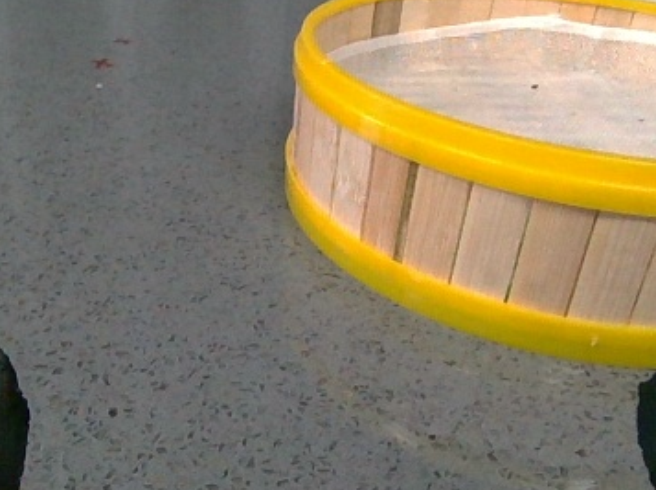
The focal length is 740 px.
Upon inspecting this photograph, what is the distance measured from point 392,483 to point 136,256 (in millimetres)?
127

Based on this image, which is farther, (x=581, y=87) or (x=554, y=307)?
(x=581, y=87)

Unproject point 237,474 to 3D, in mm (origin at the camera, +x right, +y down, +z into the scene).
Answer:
(-23, 58, 182)

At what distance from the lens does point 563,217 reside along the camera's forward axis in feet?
0.70

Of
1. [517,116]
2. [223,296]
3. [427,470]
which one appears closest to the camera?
[427,470]

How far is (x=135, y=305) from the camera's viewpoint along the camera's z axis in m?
0.24

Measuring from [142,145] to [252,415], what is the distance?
18.4 cm

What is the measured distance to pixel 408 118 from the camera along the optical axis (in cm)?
22.4

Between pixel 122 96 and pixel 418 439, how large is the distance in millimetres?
277

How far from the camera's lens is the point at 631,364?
0.23 m

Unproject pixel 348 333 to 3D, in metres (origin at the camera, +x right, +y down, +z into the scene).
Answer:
(0.006, 0.028, 0.237)

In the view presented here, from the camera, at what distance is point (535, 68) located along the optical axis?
1.276 ft

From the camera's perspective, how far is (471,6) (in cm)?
38.7

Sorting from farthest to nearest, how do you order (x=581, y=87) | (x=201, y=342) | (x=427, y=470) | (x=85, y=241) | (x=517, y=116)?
(x=581, y=87) → (x=517, y=116) → (x=85, y=241) → (x=201, y=342) → (x=427, y=470)

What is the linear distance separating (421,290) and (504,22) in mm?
210

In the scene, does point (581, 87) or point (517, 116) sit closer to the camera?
point (517, 116)

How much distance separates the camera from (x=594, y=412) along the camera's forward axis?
21.7 centimetres

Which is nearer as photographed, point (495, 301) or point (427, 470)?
point (427, 470)

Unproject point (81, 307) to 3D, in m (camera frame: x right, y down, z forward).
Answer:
(-0.080, 0.020, 0.233)

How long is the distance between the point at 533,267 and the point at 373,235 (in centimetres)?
5.3

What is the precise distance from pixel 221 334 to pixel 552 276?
10.1 cm

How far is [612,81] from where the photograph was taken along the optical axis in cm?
38.0

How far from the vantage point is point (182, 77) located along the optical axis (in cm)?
43.0
